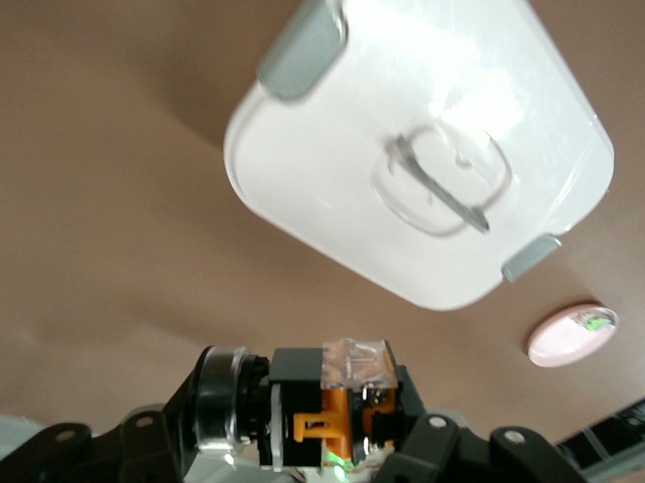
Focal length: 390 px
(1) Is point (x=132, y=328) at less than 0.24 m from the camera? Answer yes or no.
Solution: no
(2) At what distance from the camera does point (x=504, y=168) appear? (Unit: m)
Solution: 0.335 m
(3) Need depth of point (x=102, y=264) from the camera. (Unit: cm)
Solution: 49.8 cm
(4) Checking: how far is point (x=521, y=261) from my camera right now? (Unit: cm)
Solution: 40.5 cm
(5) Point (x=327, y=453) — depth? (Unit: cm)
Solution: 12.1 cm
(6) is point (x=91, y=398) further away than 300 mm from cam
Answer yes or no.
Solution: yes
